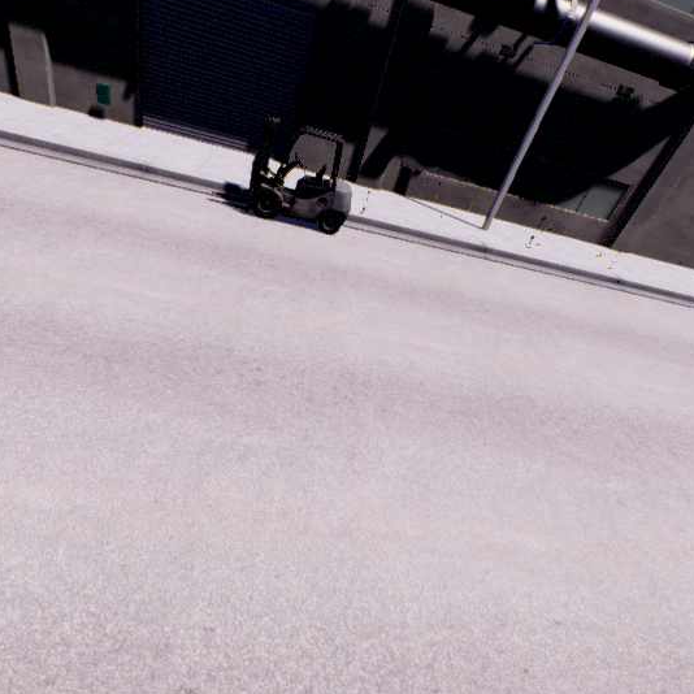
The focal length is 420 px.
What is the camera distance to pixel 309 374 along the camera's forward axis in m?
6.03

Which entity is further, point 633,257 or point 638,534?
point 633,257

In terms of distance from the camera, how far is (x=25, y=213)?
24.7 feet

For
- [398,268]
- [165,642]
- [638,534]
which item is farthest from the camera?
[398,268]

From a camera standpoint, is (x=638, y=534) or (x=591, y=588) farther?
(x=638, y=534)

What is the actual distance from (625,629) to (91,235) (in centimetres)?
953

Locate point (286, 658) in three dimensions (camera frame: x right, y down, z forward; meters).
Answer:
(-0.47, 2.39, 3.14)

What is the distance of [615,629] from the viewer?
13.6 ft

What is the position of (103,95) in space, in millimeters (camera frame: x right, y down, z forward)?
(-7601, -7816, 12688)

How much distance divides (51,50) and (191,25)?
4297 mm

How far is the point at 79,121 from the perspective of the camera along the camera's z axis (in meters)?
12.4

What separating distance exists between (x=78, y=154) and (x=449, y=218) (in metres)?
11.4

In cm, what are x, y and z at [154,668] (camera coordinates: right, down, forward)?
(-137, 228, 284)

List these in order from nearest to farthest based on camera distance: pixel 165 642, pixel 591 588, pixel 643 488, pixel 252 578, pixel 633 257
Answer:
pixel 165 642 → pixel 252 578 → pixel 591 588 → pixel 643 488 → pixel 633 257

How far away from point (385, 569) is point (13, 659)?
2912 mm

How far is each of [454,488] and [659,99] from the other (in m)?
17.0

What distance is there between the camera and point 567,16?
1207 cm

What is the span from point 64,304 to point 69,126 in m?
9.23

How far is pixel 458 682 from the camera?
3.36 metres

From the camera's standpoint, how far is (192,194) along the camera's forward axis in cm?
1075

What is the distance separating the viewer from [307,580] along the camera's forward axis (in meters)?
3.66

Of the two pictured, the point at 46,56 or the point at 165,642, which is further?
the point at 46,56

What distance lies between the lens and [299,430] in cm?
508
